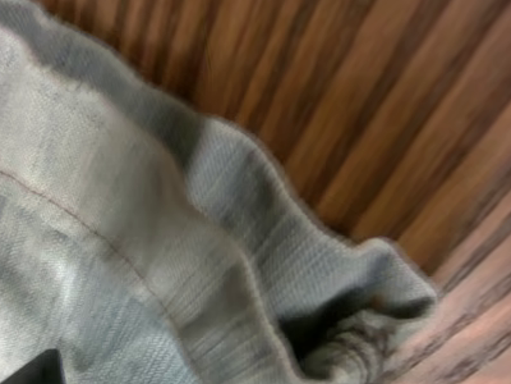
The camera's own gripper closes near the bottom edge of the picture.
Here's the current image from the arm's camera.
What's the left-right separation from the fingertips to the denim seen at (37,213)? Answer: Best guess: 3.5 cm to the left.
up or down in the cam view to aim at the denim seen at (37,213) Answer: Camera frame says up.
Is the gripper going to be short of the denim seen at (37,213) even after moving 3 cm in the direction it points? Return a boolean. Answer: False
